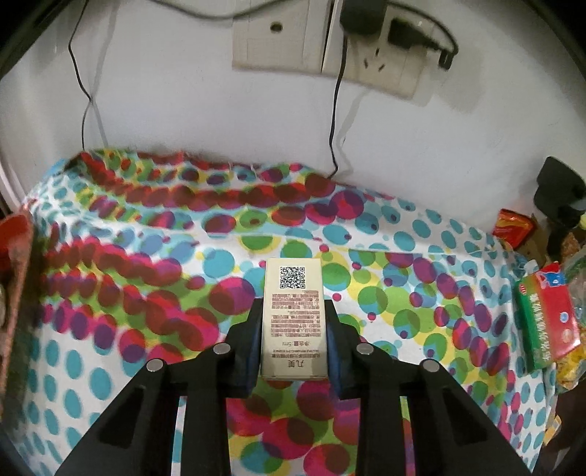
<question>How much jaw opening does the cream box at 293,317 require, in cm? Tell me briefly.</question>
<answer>3.0cm, roughly.</answer>
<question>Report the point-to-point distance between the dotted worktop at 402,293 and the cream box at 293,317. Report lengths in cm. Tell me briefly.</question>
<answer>About 11.3cm.</answer>
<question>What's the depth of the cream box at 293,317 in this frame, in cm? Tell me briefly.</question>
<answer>Roughly 10.3cm.</answer>
